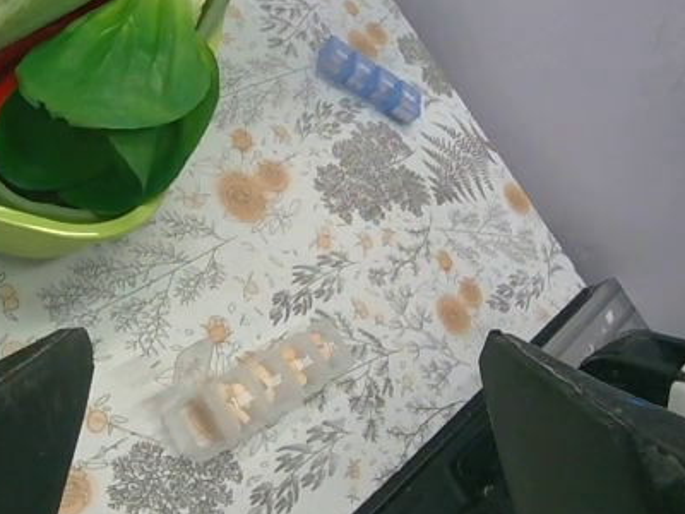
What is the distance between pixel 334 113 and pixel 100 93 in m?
0.335

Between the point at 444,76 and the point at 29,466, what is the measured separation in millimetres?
738

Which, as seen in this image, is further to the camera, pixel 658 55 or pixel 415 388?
pixel 658 55

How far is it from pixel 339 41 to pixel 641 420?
1.987 feet

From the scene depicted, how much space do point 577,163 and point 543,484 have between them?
709 millimetres

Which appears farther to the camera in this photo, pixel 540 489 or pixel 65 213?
pixel 65 213

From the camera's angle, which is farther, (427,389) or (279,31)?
(279,31)

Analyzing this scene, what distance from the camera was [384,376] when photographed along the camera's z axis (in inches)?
20.59

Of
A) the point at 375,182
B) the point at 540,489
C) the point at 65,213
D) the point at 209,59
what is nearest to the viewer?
the point at 540,489

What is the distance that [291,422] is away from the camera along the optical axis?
0.453 m

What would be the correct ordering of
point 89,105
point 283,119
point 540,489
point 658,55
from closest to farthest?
1. point 540,489
2. point 89,105
3. point 283,119
4. point 658,55

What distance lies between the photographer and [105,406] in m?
0.379

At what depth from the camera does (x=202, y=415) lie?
0.398 m

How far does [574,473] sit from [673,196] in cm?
70.3

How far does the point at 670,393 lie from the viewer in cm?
47.0

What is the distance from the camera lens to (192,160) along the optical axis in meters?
0.502

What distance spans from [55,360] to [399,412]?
0.416m

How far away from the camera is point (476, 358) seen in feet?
1.965

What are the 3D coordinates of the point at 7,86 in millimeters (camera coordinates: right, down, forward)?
(-178, -91, 344)

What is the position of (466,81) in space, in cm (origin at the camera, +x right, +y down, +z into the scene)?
(14.7, -21.0, 81.7)

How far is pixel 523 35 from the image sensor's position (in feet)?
2.503

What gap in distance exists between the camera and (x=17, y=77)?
323 millimetres

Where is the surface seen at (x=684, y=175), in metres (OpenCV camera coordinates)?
(0.351, -0.084, 0.717)
